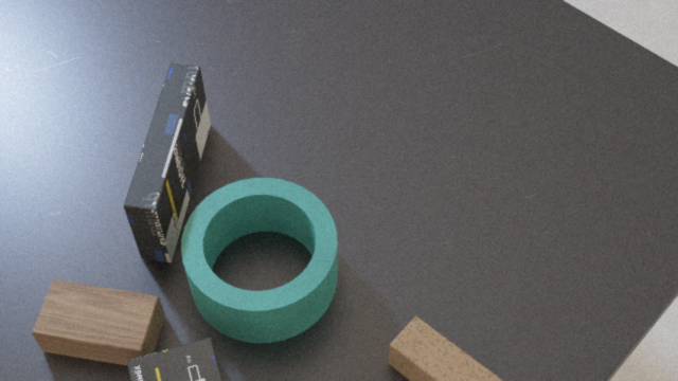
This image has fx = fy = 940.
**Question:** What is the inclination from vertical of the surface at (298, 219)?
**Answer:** 0°

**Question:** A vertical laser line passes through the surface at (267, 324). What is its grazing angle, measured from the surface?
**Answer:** 0°

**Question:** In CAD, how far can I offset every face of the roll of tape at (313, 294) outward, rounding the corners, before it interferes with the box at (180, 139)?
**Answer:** 16 mm

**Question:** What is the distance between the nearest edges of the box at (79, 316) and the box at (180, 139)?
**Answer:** 41 mm

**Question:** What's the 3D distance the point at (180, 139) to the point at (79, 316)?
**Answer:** 140 mm

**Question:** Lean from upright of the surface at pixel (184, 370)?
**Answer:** 90°

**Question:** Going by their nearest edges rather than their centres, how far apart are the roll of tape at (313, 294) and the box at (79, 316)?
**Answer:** 22 mm

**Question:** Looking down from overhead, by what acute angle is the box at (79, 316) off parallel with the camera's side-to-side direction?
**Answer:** 10°

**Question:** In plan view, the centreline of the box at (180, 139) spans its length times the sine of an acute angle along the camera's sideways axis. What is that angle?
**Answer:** 8°

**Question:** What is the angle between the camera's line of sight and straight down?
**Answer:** 34°

